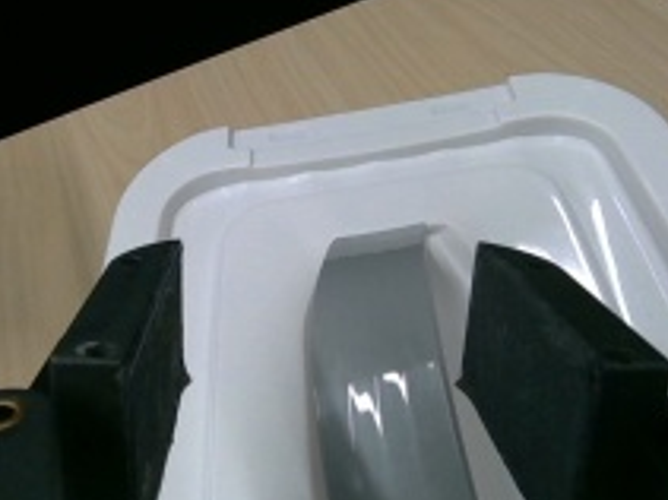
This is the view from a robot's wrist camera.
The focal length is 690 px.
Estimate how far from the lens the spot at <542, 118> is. 8.8 in
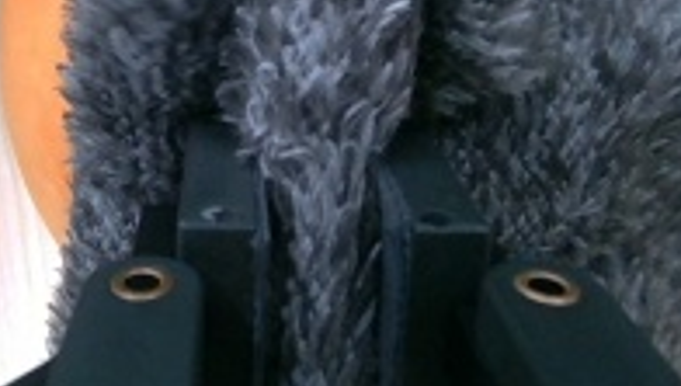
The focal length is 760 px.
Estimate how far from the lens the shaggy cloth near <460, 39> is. 3.4 in
